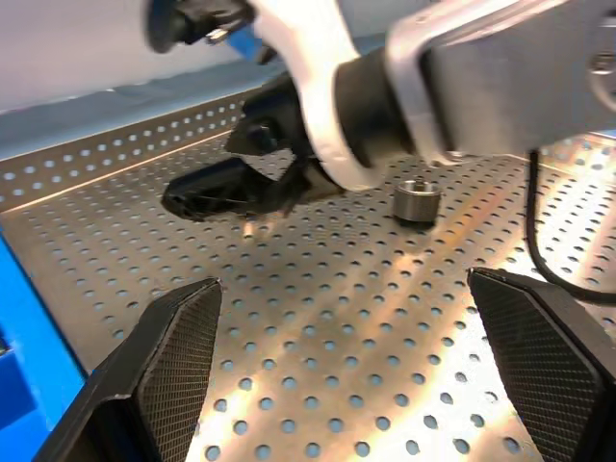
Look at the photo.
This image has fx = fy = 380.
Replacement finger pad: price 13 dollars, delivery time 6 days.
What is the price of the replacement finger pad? 13 dollars
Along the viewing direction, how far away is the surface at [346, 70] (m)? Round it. 0.15 m.
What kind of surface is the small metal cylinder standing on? It is standing on a metal surface full of small round holes.
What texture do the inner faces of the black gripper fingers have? fine ridges
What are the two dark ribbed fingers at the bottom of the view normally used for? gripping and picking things up
